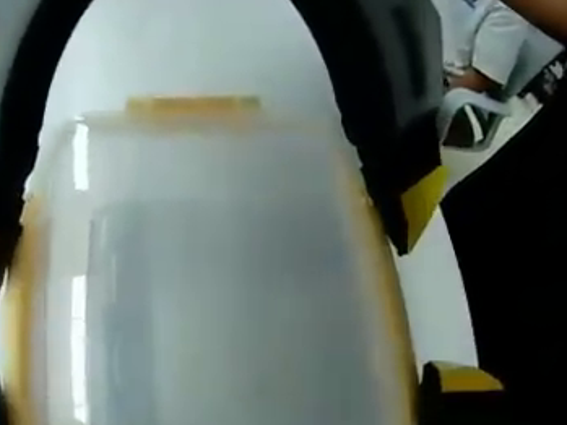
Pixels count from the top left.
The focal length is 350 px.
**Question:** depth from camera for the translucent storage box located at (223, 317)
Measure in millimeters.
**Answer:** It's about 180 mm away.

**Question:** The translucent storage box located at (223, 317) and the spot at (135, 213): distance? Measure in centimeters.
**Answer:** That's roughly 8.2 cm.

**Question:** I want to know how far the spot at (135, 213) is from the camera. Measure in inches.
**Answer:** Roughly 7.6 in.

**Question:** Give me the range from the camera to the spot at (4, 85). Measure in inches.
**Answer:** Maybe 2.0 in.

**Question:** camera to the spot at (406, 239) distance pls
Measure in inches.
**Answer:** About 5.0 in.

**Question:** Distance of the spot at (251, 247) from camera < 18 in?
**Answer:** yes

